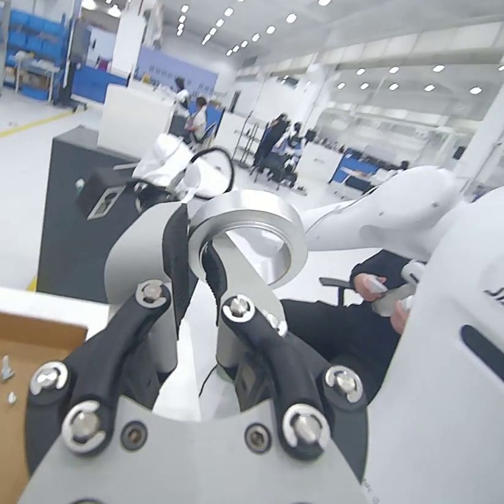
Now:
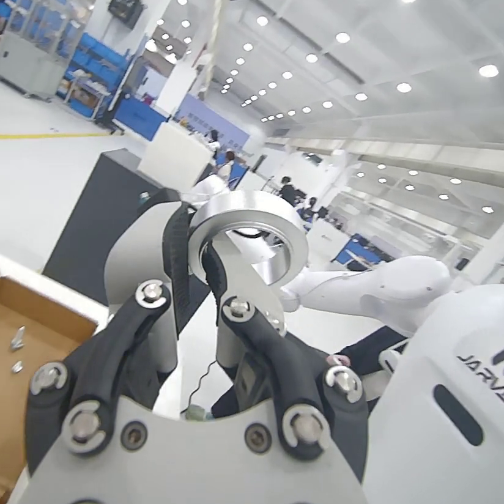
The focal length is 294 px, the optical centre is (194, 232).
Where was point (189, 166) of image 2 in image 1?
[148, 126]
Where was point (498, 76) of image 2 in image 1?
out of view
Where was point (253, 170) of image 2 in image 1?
[230, 110]
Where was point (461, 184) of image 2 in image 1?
[444, 70]
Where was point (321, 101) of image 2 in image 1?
[284, 16]
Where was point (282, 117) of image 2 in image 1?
[247, 44]
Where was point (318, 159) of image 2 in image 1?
[294, 80]
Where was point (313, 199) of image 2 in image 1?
[297, 125]
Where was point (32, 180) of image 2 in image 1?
[5, 184]
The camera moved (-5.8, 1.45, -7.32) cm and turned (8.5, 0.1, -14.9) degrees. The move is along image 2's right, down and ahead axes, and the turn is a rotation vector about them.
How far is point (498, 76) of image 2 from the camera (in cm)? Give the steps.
In image 1: out of view, so can't triangulate
Depth by eye: about 437.8 cm
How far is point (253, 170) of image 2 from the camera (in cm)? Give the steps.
In image 1: (230, 110)
Lens distortion: small
Corrected for the turn = (230, 110) rotated by (-8.5, -0.1, 14.9) degrees = (251, 170)
Disparity in x = 251 - 253 = -2 px, too small to triangulate
Depth by eye: about 706.5 cm
